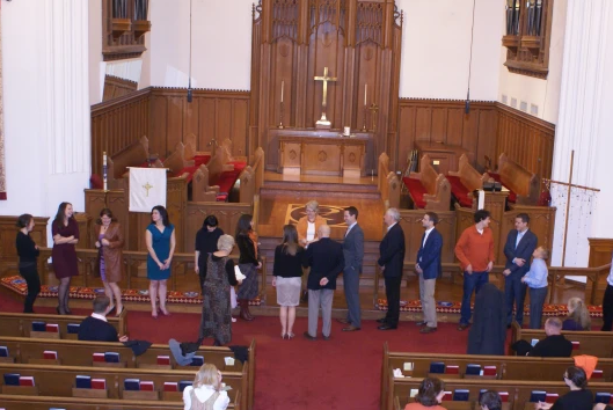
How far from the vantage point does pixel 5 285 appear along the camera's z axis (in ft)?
39.4

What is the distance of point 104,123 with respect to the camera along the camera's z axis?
14295mm

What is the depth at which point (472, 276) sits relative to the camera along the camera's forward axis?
1055 cm

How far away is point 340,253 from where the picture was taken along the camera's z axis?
9.98 m

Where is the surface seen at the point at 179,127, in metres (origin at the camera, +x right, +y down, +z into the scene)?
(-2.77, -1.68, 19.26)

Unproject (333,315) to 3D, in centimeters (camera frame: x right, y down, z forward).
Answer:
(35, 143, 1124)

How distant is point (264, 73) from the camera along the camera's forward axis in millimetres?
18967

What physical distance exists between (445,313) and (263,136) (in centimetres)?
866

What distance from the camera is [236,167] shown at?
56.3 feet

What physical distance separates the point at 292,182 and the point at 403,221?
4.16m

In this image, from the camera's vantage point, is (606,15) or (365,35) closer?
(606,15)

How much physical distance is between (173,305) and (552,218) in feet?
18.8

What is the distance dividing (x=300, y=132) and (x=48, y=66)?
620 cm

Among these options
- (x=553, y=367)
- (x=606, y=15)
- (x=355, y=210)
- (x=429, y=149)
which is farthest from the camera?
(x=429, y=149)

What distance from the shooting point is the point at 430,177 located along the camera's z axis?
15338 mm

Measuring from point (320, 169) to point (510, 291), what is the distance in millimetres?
7556

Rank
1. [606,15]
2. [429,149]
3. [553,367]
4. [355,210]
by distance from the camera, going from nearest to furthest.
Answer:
[553,367]
[355,210]
[606,15]
[429,149]

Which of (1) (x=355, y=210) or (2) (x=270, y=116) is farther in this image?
(2) (x=270, y=116)

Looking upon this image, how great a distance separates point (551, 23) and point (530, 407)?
868 centimetres

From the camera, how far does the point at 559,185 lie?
13.2 meters

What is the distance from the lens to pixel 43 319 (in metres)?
8.75

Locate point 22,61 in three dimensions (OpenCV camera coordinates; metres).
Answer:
(-3.98, -2.01, 12.57)
